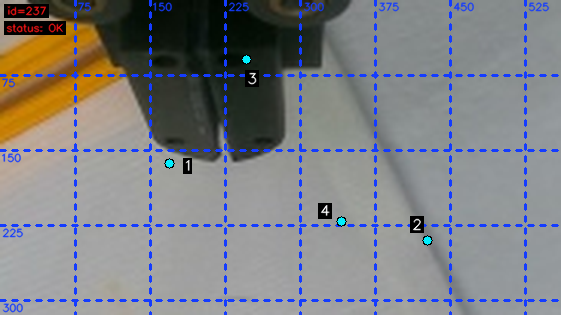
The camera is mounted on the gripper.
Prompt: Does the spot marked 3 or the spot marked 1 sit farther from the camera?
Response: The spot marked 1 is further away.

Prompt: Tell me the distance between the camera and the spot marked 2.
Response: Somewhere near 13.5 centimetres.

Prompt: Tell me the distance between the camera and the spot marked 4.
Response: The depth is 13.2 centimetres.

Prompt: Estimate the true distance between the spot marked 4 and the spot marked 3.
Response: Best guess: 6.0 centimetres.

